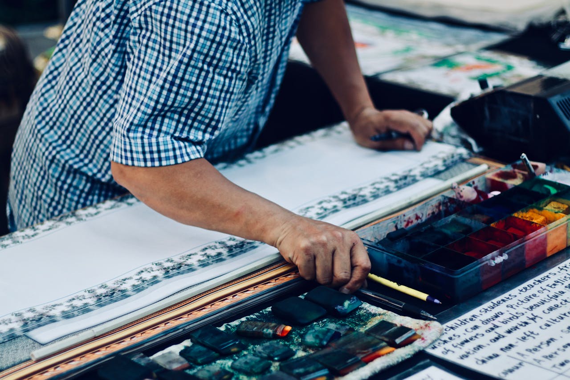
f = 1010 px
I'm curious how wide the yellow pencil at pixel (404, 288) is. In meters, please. around 0.008 meters
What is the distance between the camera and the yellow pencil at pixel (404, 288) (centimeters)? around 111.3 centimeters
